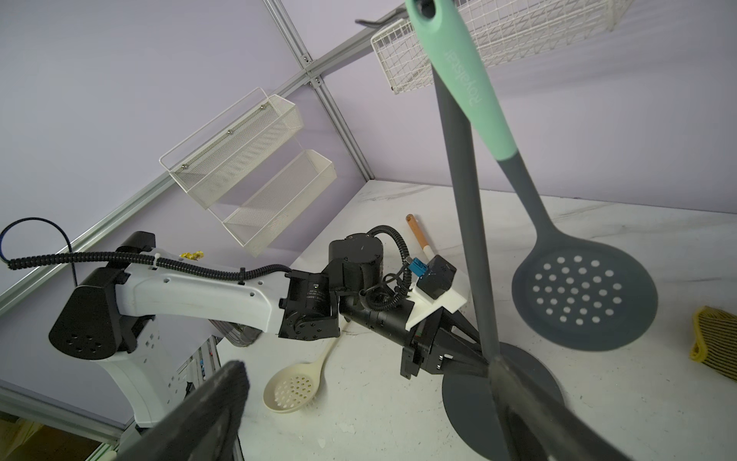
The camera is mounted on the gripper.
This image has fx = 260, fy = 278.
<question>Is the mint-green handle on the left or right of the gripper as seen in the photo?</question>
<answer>Right.</answer>
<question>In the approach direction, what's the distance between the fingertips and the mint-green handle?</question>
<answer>5.7 centimetres.</answer>
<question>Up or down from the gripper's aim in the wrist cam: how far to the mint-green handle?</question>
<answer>Up 9.2 centimetres.</answer>
